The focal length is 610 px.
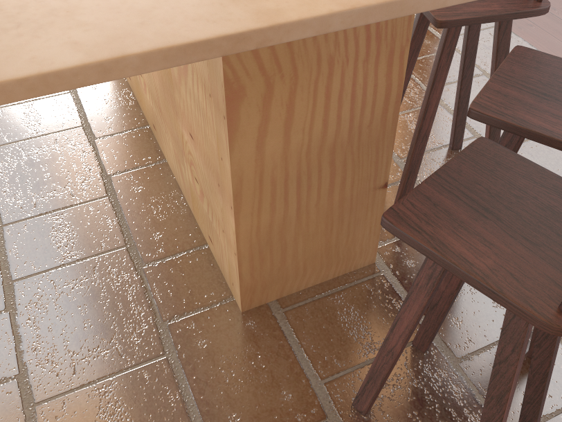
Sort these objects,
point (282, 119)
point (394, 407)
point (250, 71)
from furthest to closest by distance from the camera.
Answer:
point (394, 407), point (282, 119), point (250, 71)

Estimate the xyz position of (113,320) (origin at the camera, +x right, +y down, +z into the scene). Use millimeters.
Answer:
(-565, 370, 2118)

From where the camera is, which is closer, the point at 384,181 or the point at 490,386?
the point at 490,386

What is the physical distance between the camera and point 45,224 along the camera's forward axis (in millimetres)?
2438

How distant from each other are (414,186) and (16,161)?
172 cm

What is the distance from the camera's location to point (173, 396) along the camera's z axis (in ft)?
6.29

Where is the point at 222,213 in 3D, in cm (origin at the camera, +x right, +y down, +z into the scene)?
(-18, 1, 195)

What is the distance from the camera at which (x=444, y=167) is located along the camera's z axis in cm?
138

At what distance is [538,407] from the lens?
5.60 feet

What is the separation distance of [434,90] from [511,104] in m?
0.61

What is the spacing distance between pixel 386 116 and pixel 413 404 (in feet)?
2.90

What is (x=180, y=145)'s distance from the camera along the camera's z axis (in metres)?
2.27

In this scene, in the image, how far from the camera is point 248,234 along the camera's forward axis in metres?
1.88

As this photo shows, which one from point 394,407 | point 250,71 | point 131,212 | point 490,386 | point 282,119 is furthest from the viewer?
point 131,212

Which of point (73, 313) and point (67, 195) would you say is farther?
point (67, 195)

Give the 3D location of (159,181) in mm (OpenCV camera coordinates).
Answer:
(-512, -123, 2612)

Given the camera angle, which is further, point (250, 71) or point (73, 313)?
point (73, 313)

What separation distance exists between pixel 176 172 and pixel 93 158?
43 centimetres

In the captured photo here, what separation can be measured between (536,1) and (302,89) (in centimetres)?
94

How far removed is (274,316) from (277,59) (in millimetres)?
963

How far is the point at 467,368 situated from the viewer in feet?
6.48

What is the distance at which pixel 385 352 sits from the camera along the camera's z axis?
5.36 ft

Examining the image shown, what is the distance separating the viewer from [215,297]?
7.17 ft
